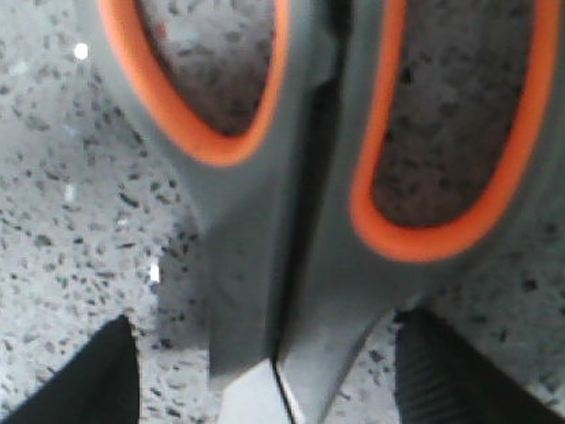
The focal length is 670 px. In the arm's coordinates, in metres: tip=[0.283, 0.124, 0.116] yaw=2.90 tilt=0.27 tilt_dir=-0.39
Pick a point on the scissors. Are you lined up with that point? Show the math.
Scissors: pixel (307, 264)
Going straight down, the gripper lands at: (282, 356)
Offset right in the picture ≈ 0.005 m
Offset up in the picture ≈ 0.018 m
Picture right, in the arm's axes = (cos(yaw), sin(yaw)) = (cos(2.90), sin(2.90)) = (-0.971, 0.239)
Picture up, in the arm's axes = (-sin(yaw), cos(yaw)) = (-0.239, -0.971)
Move = offset right * picture right + offset up * picture up = 0.005 * (-0.971, 0.239) + 0.018 * (-0.239, -0.971) = (-0.009, -0.016) m
Target = tip + move = (0.283, 0.124) + (-0.009, -0.016) = (0.274, 0.108) m
Distance to move = sqrt((-0.009)^2 + (-0.016)^2) = 0.018 m
Lined up (within 0.02 m)? 0.018 < 0.02, so yes
